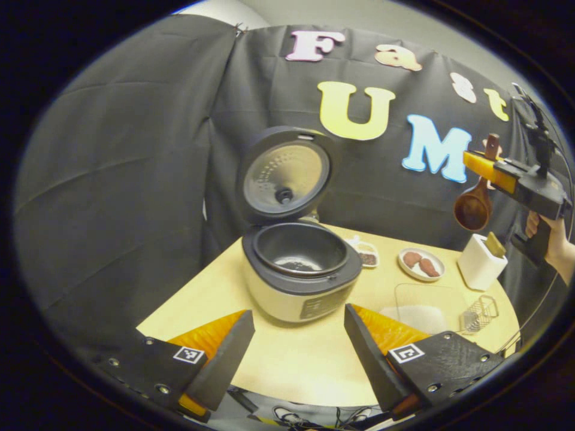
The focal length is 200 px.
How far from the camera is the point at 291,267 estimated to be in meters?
0.54

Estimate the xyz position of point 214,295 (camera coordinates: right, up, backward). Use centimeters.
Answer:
(-21.4, -26.0, -48.1)

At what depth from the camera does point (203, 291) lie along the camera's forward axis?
0.49 meters

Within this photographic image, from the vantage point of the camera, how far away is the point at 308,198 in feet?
1.82

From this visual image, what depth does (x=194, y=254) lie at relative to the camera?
3.430 ft

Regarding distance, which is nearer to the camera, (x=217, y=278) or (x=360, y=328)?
(x=360, y=328)

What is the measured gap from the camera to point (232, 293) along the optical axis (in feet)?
1.65

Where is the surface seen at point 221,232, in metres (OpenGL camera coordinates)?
(-0.443, -0.128, -1.228)

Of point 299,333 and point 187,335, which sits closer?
point 187,335

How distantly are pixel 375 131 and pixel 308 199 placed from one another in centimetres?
57.3

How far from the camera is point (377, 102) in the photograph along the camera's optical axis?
68.8 cm

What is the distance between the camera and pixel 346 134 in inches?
31.88

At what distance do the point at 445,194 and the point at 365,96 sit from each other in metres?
0.71

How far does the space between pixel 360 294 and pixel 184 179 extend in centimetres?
99.1

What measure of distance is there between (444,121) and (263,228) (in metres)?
1.04

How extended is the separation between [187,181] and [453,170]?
1.42 metres

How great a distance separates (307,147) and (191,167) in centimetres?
76.1

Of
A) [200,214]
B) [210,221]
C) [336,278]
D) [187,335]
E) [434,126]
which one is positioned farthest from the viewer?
[210,221]

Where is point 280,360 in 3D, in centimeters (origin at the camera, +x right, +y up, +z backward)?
(-2.3, -35.8, -30.3)

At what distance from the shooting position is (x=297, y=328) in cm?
39.6

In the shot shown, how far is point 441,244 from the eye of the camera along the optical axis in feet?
2.85

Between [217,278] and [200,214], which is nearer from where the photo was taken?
[217,278]

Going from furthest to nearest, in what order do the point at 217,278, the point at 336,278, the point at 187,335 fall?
the point at 217,278
the point at 336,278
the point at 187,335
